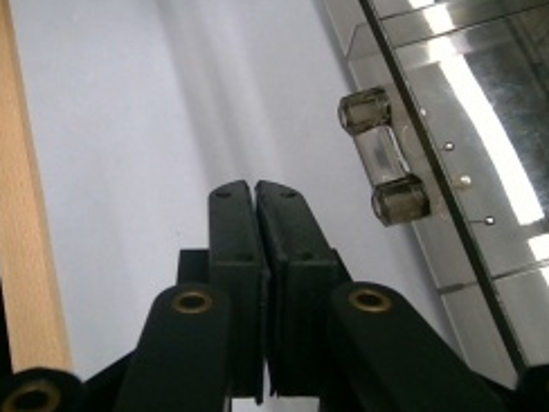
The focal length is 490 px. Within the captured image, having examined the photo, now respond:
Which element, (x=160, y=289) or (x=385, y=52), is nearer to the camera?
(x=385, y=52)

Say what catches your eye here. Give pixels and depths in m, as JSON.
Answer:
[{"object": "drawer handle", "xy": [381, 156], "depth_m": 0.127}]

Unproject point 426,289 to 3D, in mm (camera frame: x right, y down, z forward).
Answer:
(59, 33, 204)

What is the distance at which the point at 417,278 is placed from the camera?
20.4 cm

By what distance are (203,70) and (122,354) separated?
12.8 centimetres

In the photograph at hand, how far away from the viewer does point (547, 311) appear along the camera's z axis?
20.2 cm

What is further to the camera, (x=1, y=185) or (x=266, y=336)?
(x=1, y=185)

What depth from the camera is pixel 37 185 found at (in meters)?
0.205

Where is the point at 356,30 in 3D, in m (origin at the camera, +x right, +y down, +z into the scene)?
(0.022, -0.048, 0.134)

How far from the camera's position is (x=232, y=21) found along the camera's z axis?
0.228 meters

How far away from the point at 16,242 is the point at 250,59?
5.41 inches

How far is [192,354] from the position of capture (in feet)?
0.198

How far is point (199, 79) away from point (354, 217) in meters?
0.092

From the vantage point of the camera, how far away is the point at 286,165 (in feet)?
0.695

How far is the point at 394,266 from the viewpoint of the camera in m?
0.204

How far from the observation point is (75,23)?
0.731ft

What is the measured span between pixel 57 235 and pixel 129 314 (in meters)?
0.046

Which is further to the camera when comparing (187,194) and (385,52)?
(187,194)
